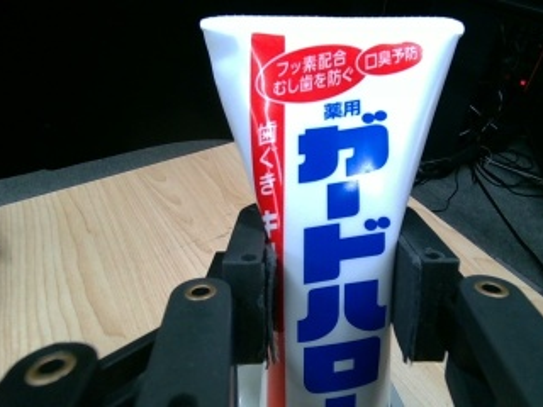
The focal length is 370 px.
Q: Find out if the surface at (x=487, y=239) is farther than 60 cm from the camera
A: yes
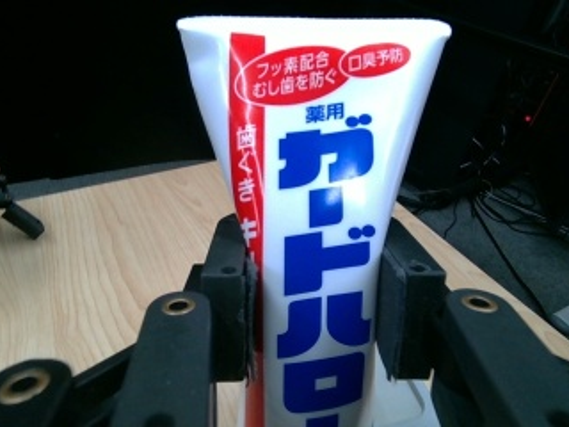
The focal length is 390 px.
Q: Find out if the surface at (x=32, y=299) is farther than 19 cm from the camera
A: yes
